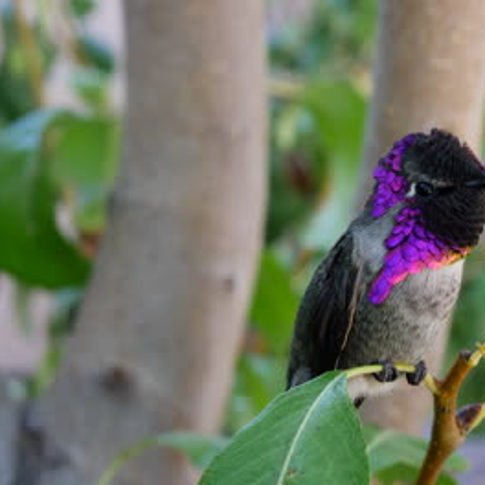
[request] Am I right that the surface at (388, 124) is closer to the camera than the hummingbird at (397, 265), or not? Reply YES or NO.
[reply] NO
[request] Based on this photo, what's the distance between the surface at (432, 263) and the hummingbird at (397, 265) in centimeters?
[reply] 0.6 centimeters
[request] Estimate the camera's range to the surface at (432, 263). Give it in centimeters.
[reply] 18.8 centimeters
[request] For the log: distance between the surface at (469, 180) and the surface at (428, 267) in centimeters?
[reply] 1.6 centimeters
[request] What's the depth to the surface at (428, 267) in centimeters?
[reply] 18.9 centimeters
